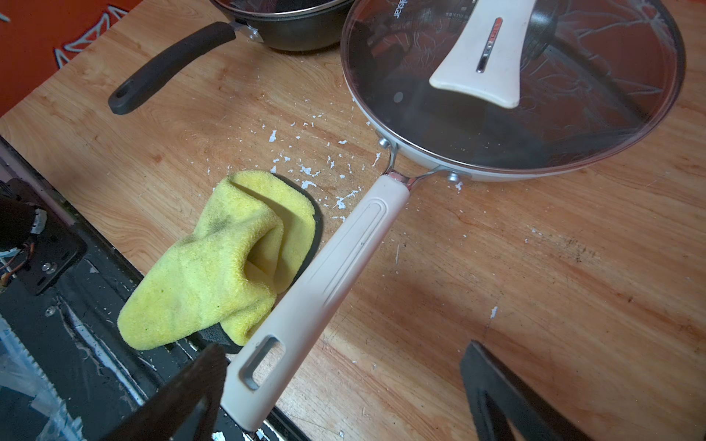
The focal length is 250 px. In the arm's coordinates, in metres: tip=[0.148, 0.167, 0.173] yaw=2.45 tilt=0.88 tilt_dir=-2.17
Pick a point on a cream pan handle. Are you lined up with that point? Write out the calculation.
Cream pan handle: pixel (295, 323)
Going straight down, the gripper lands at: (364, 340)
Gap right in the picture ≈ -0.035 m
Gap up in the picture ≈ 0.011 m
Picture right, in the arm's axes = (cos(yaw), sin(yaw)) = (cos(2.45), sin(2.45)) = (-0.770, 0.638)
Picture up, in the arm's axes = (-sin(yaw), cos(yaw)) = (-0.638, -0.770)
Move = gap right · picture right + gap up · picture up = -0.035 · (-0.770, 0.638) + 0.011 · (-0.638, -0.770) = (0.020, -0.031) m
New position = tip + move = (0.148, 0.167) + (0.020, -0.031) = (0.168, 0.136) m
Distance to move = √(0.020² + (-0.031)²) = 0.037 m
Lined up (within 0.02 m)? 0.037 ≥ 0.02, so no
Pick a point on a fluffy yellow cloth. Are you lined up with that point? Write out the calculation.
Fluffy yellow cloth: pixel (219, 278)
Going straight down, the gripper lands at: (364, 340)
Gap right in the picture ≈ -0.123 m
Gap up in the picture ≈ 0.047 m
Picture right, in the arm's axes = (cos(yaw), sin(yaw)) = (cos(2.45), sin(2.45)) = (-0.770, 0.638)
Picture up, in the arm's axes = (-sin(yaw), cos(yaw)) = (-0.638, -0.770)
Move = gap right · picture right + gap up · picture up = -0.123 · (-0.770, 0.638) + 0.047 · (-0.638, -0.770) = (0.065, -0.115) m
New position = tip + move = (0.148, 0.167) + (0.065, -0.115) = (0.213, 0.052) m
Distance to move = √(0.065² + (-0.115)²) = 0.132 m
Lined up (within 0.02 m)? 0.132 ≥ 0.02, so no
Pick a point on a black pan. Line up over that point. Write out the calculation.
Black pan: pixel (292, 25)
Going straight down, the gripper lands at: (364, 340)
Gap right in the picture ≈ -0.082 m
Gap up in the picture ≈ 0.348 m
Picture right, in the arm's axes = (cos(yaw), sin(yaw)) = (cos(2.45), sin(2.45)) = (-0.770, 0.638)
Picture up, in the arm's axes = (-sin(yaw), cos(yaw)) = (-0.638, -0.770)
Move = gap right · picture right + gap up · picture up = -0.082 · (-0.770, 0.638) + 0.348 · (-0.638, -0.770) = (-0.159, -0.320) m
New position = tip + move = (0.148, 0.167) + (-0.159, -0.320) = (-0.011, -0.153) m
Distance to move = √((-0.159)² + (-0.320)²) = 0.357 m
Already lined up (within 0.02 m)? 0.357 ≥ 0.02, so no
